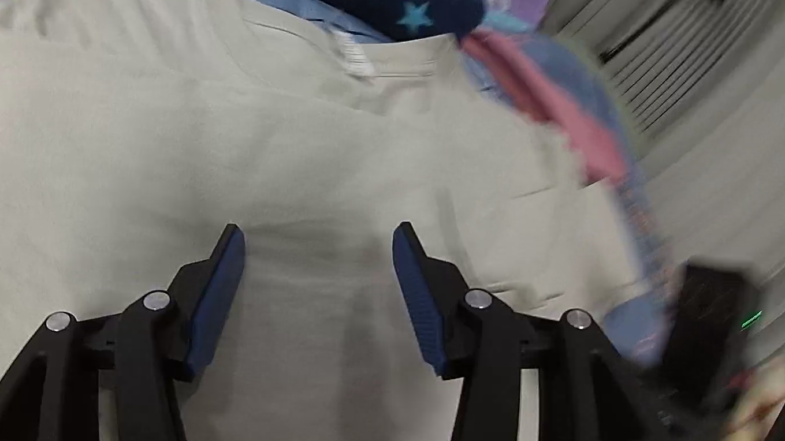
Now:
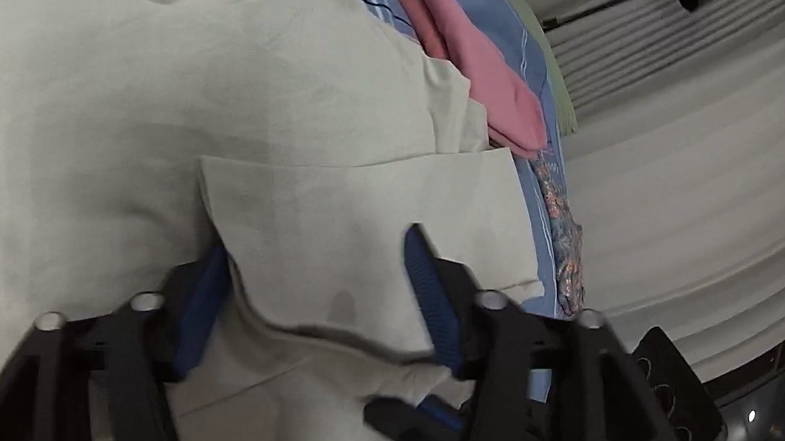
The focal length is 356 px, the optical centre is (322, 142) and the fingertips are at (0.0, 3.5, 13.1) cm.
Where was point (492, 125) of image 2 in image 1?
[587, 165]
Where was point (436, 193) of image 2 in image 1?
[560, 226]
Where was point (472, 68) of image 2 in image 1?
[565, 123]
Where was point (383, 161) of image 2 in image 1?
[523, 207]
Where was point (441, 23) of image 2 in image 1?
[534, 93]
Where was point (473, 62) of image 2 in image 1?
[565, 119]
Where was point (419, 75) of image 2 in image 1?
[531, 141]
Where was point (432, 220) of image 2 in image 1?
[560, 247]
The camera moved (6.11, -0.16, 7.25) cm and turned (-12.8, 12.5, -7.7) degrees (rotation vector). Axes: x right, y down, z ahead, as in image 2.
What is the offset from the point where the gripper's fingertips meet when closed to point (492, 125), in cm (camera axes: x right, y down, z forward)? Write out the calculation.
Match in image 1: (587, 165)
Lens distortion: too large to triangulate
Estimated depth ≈ 29.4 cm
Right of the camera ≈ 15.3 cm
Down from the camera ≈ -1.5 cm
From the fingertips = (right, down, depth) - fingertips = (15.3, -1.5, 29.4) - (0.0, 3.5, 13.1) = (15.3, -5.0, 16.3) cm
If I closed now, would that point be between the fingertips? no
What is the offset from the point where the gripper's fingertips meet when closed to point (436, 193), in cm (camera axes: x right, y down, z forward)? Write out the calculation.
Match in image 1: (560, 226)
Lens distortion: too large to triangulate
Estimated depth ≈ 20.9 cm
Right of the camera ≈ 7.1 cm
Down from the camera ≈ 3.2 cm
From the fingertips = (right, down, depth) - fingertips = (7.1, 3.2, 20.9) - (0.0, 3.5, 13.1) = (7.1, -0.3, 7.8) cm
If I closed now, would that point be between the fingertips? no
